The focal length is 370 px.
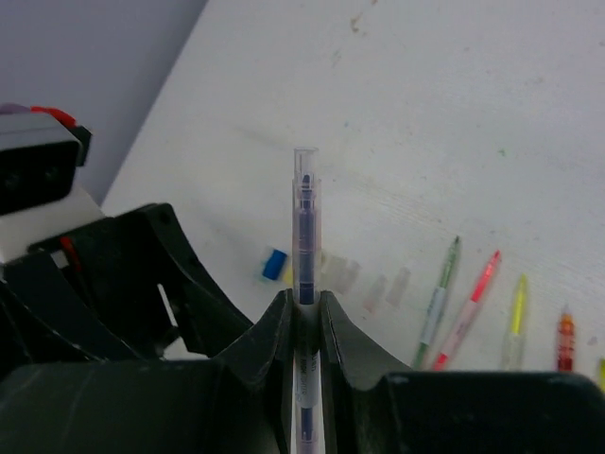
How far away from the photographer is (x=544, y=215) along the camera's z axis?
28.7cm

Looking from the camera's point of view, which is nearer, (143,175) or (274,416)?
(274,416)

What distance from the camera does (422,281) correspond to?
32.3cm

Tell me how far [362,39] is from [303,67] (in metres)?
0.077

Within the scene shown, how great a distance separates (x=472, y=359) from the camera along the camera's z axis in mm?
289

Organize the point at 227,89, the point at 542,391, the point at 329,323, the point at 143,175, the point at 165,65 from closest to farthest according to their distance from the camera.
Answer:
the point at 542,391
the point at 329,323
the point at 227,89
the point at 143,175
the point at 165,65

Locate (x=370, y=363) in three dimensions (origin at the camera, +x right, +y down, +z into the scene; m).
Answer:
(0.013, 0.028, 0.080)

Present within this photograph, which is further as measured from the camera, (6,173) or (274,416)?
(6,173)

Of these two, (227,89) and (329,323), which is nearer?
(329,323)

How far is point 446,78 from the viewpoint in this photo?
13.95 inches

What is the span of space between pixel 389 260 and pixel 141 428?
0.323 metres

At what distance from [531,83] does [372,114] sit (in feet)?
0.471

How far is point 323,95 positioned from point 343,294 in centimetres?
22.8

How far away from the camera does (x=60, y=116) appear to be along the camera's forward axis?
0.183 m

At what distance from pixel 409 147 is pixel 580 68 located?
0.146 meters

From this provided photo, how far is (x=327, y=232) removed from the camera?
38.2 cm

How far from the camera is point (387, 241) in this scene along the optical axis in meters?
0.347

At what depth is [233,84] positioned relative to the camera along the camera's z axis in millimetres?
510

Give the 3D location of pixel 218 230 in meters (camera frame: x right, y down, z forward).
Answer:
(-0.113, -0.003, 0.461)

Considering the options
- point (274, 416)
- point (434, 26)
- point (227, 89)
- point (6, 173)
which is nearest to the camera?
point (274, 416)

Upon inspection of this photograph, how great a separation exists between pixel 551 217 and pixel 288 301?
25.0 cm

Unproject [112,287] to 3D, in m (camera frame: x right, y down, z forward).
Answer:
(-0.109, 0.030, 0.204)

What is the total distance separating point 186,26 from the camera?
0.623 m
